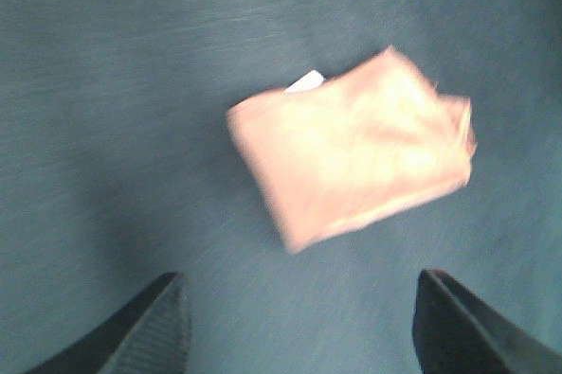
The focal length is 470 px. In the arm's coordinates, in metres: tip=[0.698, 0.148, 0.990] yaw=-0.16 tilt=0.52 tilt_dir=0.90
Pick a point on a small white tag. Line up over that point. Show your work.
Small white tag: at (313, 80)
Going straight down, the gripper lands at: (205, 247)
Offset right in the image: about 0.086 m
Offset up in the image: about 0.144 m
Image right, in the arm's axes = (cos(yaw), sin(yaw)) = (cos(-0.16), sin(-0.16)) = (0.987, -0.159)
Image up, in the arm's axes = (-sin(yaw), cos(yaw)) = (0.159, 0.987)
Move = offset right * image right + offset up * image up = 0.086 * (0.987, -0.159) + 0.144 * (0.159, 0.987) = (0.108, 0.128) m
Target = tip + move = (0.698, 0.148) + (0.108, 0.128) = (0.806, 0.276) m
Length of the move = sqrt(0.108^2 + 0.128^2) = 0.167 m
Already lined up (within 0.02 m)? 0.167 >= 0.02, so no
